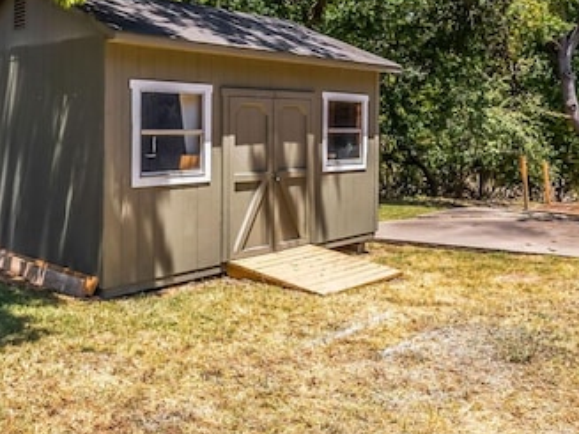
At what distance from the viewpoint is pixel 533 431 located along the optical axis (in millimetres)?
3825

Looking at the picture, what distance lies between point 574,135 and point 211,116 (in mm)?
19143

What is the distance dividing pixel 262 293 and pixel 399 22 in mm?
10742

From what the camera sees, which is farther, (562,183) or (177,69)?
(562,183)

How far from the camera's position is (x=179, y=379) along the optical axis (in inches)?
170

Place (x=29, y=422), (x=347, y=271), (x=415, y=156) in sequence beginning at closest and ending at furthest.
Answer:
(x=29, y=422), (x=347, y=271), (x=415, y=156)

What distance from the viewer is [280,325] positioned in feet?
18.7

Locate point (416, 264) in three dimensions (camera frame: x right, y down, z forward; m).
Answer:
(1.50, 0.57, 8.54)

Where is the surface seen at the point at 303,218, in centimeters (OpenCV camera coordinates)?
(16, 2, 834)

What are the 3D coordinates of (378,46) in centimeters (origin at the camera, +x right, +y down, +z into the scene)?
(202, -395, 1645)

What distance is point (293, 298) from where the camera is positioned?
21.5 feet

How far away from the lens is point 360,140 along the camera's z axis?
9.15 m

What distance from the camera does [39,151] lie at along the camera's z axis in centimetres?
683

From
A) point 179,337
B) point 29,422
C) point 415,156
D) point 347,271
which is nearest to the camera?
point 29,422

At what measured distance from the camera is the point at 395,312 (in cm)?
621

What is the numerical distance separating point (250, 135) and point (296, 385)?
12.3 ft

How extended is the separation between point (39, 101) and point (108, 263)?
75.8 inches

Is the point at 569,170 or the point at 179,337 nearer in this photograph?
the point at 179,337

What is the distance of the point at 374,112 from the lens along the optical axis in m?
9.44

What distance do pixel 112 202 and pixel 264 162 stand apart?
210 cm

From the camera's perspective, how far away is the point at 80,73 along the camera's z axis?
6.27 m

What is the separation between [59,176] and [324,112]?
3.39 metres
